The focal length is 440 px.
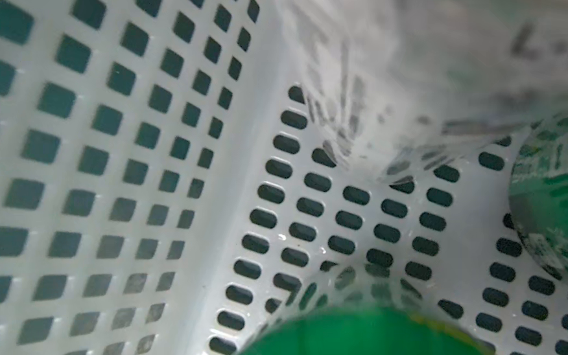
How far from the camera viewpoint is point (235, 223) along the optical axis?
17.6 centimetres

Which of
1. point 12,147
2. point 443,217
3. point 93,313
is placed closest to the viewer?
point 12,147

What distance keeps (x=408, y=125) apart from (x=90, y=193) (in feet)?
0.298

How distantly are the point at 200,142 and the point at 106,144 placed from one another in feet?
0.125

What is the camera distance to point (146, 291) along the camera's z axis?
15.1cm

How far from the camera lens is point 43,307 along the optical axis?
0.119 metres

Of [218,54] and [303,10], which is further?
[218,54]

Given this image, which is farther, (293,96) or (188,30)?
(293,96)

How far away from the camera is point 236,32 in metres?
0.158

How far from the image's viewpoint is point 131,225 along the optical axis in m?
0.138

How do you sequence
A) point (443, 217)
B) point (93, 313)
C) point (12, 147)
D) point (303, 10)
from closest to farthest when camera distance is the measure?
point (303, 10) → point (12, 147) → point (93, 313) → point (443, 217)

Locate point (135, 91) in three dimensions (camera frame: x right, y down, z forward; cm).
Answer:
(-3.8, -2.1, 12.7)

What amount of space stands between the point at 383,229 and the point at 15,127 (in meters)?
0.121

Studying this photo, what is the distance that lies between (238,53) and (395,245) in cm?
8.9

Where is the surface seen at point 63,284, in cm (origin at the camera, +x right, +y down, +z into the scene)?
(-5.5, 2.6, 12.2)

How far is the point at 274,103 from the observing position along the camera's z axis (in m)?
0.179

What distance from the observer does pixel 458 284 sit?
0.162 metres

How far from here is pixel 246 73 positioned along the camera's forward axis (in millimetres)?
169

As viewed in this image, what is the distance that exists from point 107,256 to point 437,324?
0.327ft

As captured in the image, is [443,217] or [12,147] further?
[443,217]

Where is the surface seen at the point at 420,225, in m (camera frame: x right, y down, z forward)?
(0.055, 0.018, 0.167)

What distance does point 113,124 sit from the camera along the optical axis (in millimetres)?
123

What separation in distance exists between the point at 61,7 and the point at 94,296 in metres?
0.072
